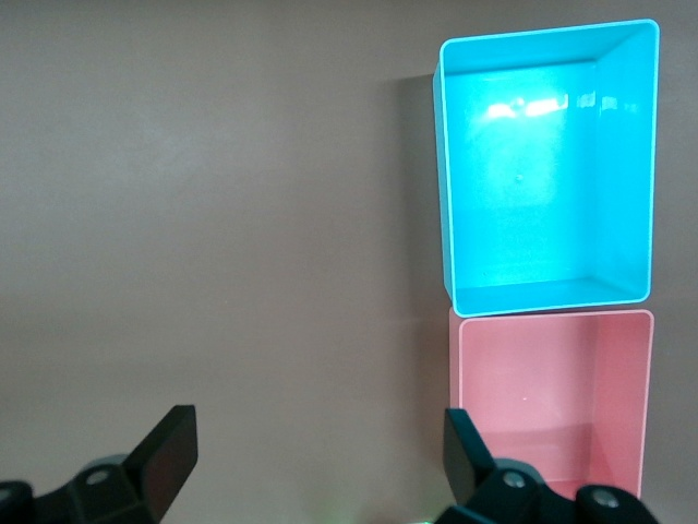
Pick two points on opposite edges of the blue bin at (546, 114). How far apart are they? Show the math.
True span ≈ 32.3 cm
Opposite edges: (544, 31), (559, 306)
Span in pixels = √((559 - 544)² + (306 - 31)²) = 275 px
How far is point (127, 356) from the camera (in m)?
0.638
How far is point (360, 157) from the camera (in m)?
0.583
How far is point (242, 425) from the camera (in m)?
0.655
